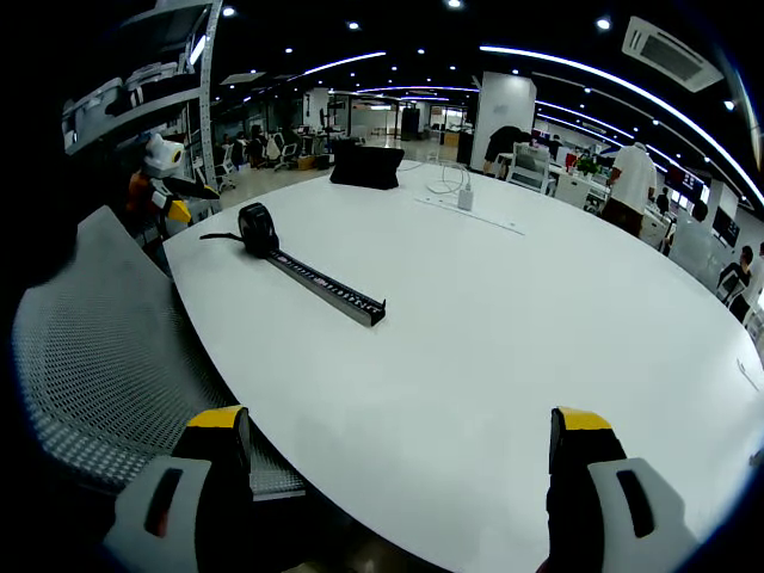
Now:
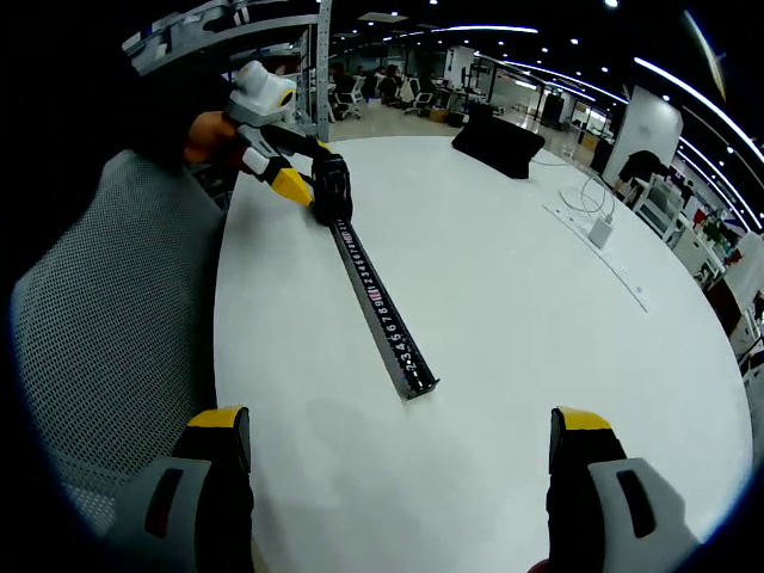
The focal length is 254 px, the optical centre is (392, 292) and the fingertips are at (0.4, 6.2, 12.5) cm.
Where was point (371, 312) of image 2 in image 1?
[323, 290]
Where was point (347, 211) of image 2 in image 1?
[275, 244]
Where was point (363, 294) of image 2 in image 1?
[311, 285]
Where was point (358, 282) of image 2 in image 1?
[304, 280]
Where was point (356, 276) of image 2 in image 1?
[300, 278]
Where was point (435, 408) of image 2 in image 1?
[392, 326]
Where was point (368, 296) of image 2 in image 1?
[315, 284]
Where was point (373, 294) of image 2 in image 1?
[318, 281]
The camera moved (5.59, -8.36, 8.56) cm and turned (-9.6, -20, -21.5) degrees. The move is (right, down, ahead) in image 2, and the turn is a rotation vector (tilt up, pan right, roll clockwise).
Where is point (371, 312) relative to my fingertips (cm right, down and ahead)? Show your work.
In image 1: (323, 290)
Lens distortion: small
Corrected for the turn = (323, 290) rotated by (9.6, 20, 21.5) degrees = (424, 240)
Shift in y = 240 - 312 = -72 px
Pixels from centre = 240 - 292 = -52 px
Depth = (focal length * move down - pixels from centre * move ahead) / shift = (254 * (-8.36) - (-52) * 8.56) / (-72) = (-2123.44 - (-445.12)) / (-72) = -1678.32 / (-72) = 23.3 cm
Right of the camera = (x - centre x) * depth / focal length = (371 - 392) * 23.3 / 254 = -1.9 cm
Down from the camera = (y - centre y) * depth / focal length = (312 - 292) * 23.3 / 254 = 1.8 cm
Offset = (right, down, depth) - fingertips = (-1.9, 1.8, 23.3) - (0.4, 6.2, 12.5) = (-2.3, -4.4, 10.8) cm
Would closing now pinch that exact spot? no
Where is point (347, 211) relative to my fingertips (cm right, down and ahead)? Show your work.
In image 1: (275, 244)
Lens distortion: too large to triangulate
Depth ≈ 31.9 cm
Right of the camera ≈ -5.9 cm
Down from the camera ≈ -10.7 cm
Offset = (right, down, depth) - fingertips = (-5.9, -10.7, 31.9) - (0.4, 6.2, 12.5) = (-6.3, -16.9, 19.4) cm
Would closing now pinch that exact spot? no
